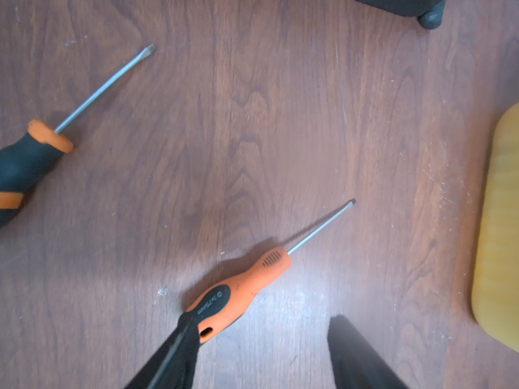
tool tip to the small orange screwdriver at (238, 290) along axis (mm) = 39
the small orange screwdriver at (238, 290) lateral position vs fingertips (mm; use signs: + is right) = -17
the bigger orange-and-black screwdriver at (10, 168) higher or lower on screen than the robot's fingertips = higher
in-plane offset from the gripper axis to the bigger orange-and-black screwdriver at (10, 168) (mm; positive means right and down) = -129, -52
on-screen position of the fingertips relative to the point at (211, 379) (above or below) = above
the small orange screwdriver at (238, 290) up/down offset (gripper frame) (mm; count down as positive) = 24
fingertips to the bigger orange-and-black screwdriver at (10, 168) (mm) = 146
